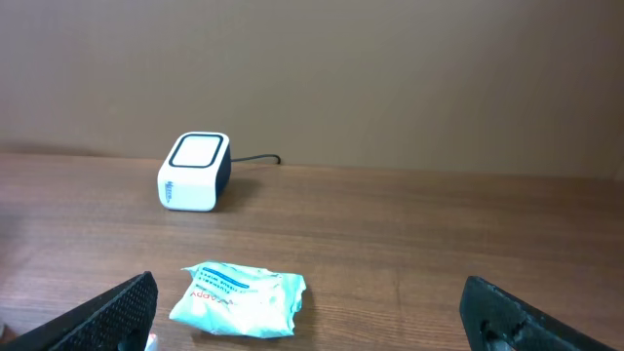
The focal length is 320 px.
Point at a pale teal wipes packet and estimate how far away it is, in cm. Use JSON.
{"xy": [241, 300], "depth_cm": 28.7}
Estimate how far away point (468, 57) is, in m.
0.52
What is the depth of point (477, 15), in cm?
49.3
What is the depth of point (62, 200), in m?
0.51
